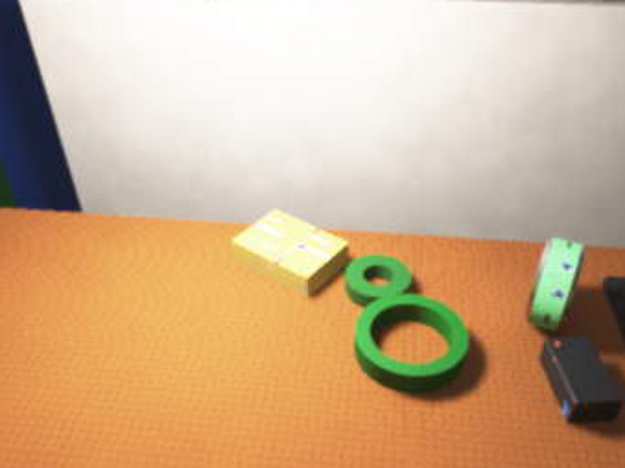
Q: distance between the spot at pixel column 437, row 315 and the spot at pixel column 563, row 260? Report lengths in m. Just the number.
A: 0.12
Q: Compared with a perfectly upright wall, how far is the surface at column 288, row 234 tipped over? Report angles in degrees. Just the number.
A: 90
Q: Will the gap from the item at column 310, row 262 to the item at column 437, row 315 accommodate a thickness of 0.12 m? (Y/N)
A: N
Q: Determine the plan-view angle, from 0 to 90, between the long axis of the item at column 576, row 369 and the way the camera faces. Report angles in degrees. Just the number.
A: 3
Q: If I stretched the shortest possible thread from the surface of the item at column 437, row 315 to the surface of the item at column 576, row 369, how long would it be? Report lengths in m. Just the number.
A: 0.07
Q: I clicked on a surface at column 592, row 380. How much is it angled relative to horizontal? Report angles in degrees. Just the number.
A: 0
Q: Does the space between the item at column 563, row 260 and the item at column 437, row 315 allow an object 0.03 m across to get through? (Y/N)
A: Y
